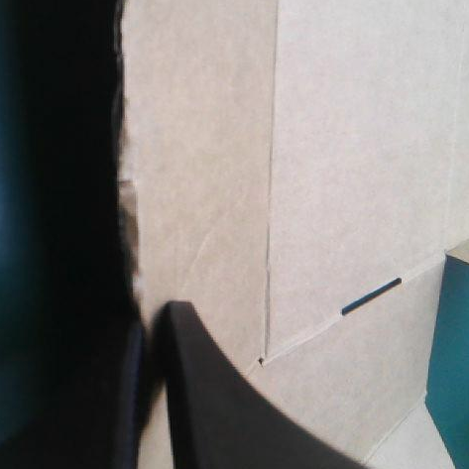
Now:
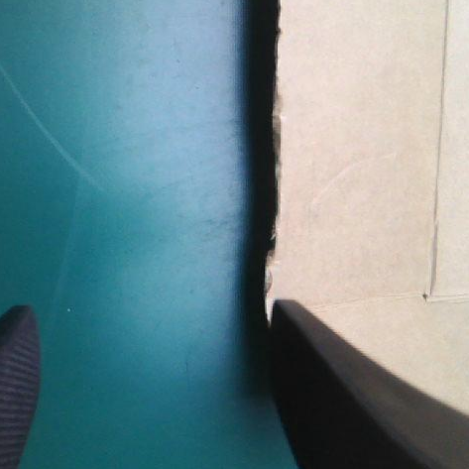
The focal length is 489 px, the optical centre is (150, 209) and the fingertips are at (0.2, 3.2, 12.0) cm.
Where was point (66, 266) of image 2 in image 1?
out of view
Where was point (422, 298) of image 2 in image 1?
[259, 364]
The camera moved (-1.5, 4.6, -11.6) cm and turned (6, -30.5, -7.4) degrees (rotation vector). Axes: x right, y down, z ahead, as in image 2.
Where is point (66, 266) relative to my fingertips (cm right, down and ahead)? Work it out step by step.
In image 1: out of view, so can't triangulate
Estimated depth ≈ 23.5 cm
Right of the camera = (x − centre x) × depth / focal length = (66 − 150) × 23.5 / 489 = -4.0 cm
Down from the camera = (y − centre y) × depth / focal length = (266 − 209) × 23.5 / 489 = 2.7 cm
From the fingertips = (right, down, depth) − fingertips = (-4.0, 2.7, 23.5) − (0.2, 3.2, 12.0) = (-4.2, -0.5, 11.5) cm
Between the fingers? no
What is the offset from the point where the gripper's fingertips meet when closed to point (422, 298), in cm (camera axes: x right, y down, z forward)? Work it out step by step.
In image 1: (259, 364)
Lens distortion: small
With the camera's turn undone = (259, 364) rotated by (-6, 30.5, 7.4) degrees = (585, 525)
Parallax in y = 525 − 298 = 227 px
Pixels from centre = 525 − 209 = 316 px
Depth = (focal length × move down − pixels from centre × move ahead) / parallax = (489 × 4.6 − 316 × (-11.6)) / 227 = (2249.4 − (-3665.6)) / 227 = 5915 / 227 = 26.1 cm
Right of the camera ≈ 14.3 cm
Down from the camera ≈ 4.7 cm
From the fingertips = (right, down, depth) − fingertips = (14.3, 4.7, 26.1) − (0.2, 3.2, 12.0) = (14.1, 1.5, 14.1) cm
Between the fingers? no
